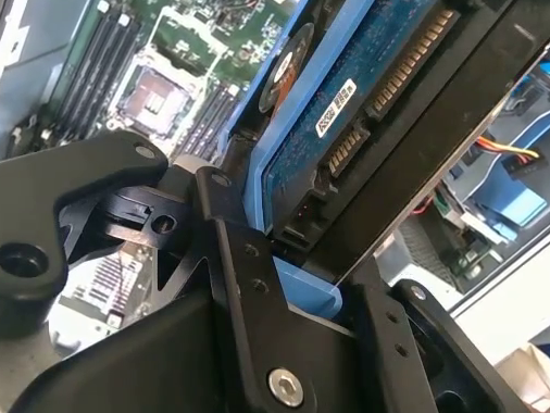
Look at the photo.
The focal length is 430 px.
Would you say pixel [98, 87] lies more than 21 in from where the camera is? No.
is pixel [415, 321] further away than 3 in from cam Yes.
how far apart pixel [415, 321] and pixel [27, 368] About 3.6 in.
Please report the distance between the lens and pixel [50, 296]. About 2.6 in.
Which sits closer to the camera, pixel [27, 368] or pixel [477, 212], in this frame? Pixel [27, 368].
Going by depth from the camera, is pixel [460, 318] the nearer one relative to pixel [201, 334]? No.
